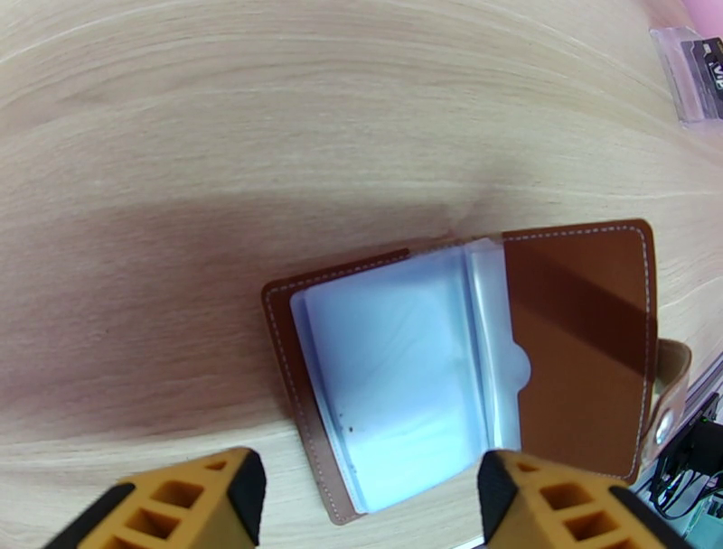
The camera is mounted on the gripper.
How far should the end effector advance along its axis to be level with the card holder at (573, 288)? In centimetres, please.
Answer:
4.3 cm
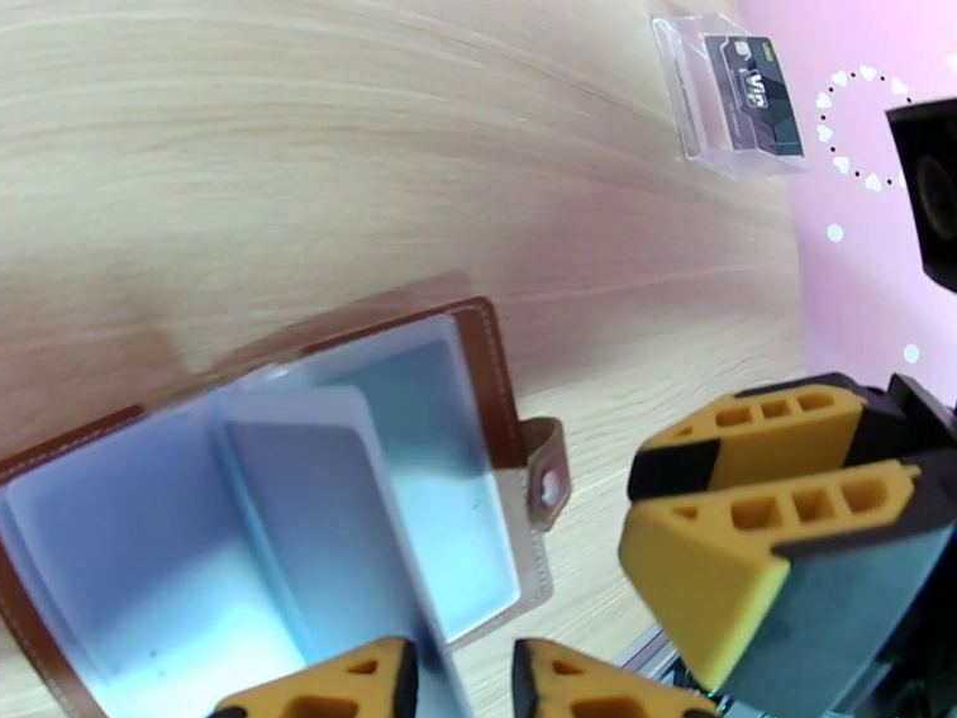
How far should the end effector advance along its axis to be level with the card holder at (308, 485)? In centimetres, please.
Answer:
2.0 cm
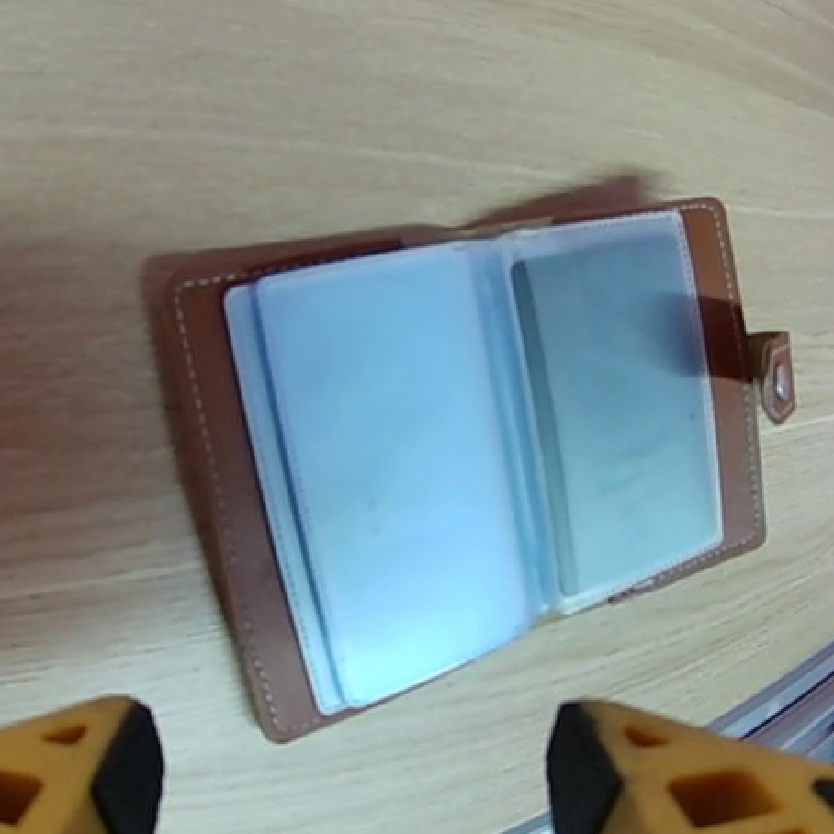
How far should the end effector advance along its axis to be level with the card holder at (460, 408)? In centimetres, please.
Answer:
9.0 cm
